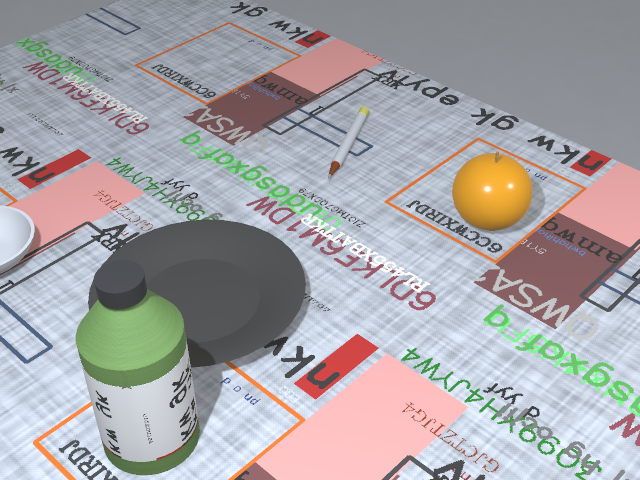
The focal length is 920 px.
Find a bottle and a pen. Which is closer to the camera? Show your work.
Bottle: at (138, 373), depth ≈ 55.9 cm
Pen: at (348, 140), depth ≈ 91.3 cm
Compare the depths: 55.9 < 91.3
Closer: bottle
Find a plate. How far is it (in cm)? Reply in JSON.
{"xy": [220, 284], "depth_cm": 76.2}
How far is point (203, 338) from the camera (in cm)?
71.5
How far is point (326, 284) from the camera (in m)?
0.77
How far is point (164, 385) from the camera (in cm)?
57.6
